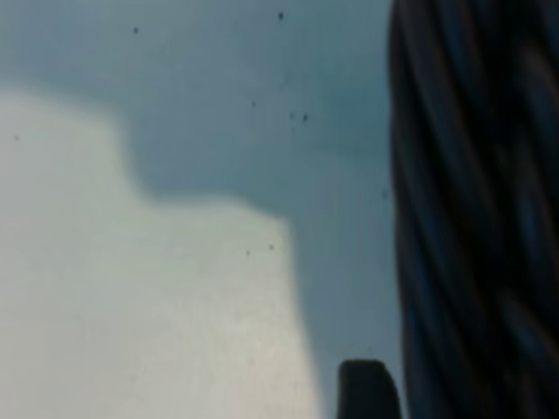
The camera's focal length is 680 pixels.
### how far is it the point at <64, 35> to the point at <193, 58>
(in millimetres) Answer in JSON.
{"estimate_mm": 35}

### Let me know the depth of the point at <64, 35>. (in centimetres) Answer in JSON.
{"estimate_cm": 17.6}

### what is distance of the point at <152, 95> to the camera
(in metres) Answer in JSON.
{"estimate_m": 0.178}

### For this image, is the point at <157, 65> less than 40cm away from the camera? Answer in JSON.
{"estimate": true}

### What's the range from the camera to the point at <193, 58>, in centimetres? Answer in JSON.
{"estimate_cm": 17.6}

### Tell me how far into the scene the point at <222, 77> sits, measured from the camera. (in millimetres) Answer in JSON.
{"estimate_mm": 177}

